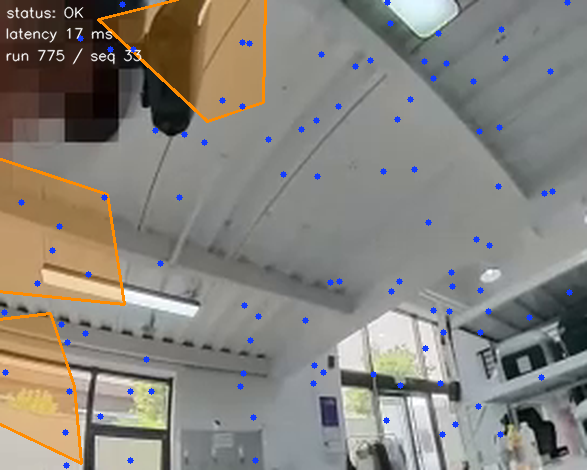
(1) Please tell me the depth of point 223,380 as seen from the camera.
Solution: approx. 414 centimetres
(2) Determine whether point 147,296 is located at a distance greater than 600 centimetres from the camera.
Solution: no
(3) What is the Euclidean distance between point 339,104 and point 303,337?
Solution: approx. 280 centimetres
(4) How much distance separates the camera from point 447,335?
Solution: approx. 150 centimetres
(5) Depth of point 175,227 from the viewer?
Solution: approx. 264 centimetres
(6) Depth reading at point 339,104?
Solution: approx. 184 centimetres
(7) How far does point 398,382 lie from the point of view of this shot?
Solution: approx. 541 centimetres
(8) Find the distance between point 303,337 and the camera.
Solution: approx. 388 centimetres
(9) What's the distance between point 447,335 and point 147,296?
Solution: approx. 217 centimetres
